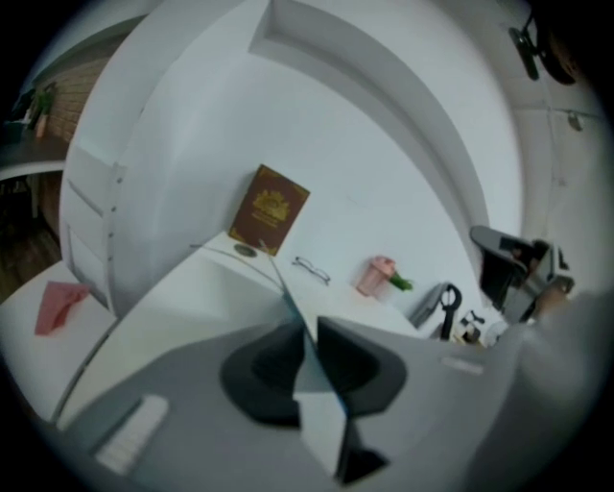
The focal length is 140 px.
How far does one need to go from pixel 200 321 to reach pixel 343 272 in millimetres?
500

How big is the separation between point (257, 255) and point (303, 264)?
0.162 m

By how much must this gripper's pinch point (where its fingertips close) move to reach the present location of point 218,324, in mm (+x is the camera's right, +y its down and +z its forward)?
(-135, 58, 61)

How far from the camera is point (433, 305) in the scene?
27.80 inches

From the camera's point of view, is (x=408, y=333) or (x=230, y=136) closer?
(x=230, y=136)

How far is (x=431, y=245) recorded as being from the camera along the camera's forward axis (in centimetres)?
62.3

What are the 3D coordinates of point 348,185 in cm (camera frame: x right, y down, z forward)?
(13.6, -19.9, 45.0)

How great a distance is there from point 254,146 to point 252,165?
0.058m

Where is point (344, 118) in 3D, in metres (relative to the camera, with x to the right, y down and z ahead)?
(0.118, -0.407, 0.367)

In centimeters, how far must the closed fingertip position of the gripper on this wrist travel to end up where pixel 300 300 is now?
22.3

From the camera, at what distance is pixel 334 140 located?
39.0 cm

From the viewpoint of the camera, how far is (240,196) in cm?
39.9

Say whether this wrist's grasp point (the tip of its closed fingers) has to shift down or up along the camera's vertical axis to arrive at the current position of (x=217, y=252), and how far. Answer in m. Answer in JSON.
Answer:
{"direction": "up", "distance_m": 0.039}

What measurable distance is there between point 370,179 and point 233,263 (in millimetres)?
494

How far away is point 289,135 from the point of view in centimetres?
36.5

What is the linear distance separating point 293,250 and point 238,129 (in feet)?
1.375

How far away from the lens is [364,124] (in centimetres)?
38.0

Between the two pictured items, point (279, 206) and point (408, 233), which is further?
point (408, 233)

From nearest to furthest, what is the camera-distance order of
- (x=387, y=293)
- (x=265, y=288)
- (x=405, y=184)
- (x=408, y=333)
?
(x=265, y=288)
(x=408, y=333)
(x=405, y=184)
(x=387, y=293)

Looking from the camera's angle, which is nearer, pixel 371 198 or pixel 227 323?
pixel 227 323

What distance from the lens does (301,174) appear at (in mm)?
413

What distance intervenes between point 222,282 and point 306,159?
398mm

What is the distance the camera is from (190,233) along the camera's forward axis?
403mm

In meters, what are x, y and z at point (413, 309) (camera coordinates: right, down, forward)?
(0.716, 0.433, 0.800)

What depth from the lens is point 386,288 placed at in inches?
21.75

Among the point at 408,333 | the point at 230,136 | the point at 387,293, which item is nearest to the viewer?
the point at 230,136

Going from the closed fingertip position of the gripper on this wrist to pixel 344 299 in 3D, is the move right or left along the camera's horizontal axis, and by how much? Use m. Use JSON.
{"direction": "right", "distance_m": 0.110}
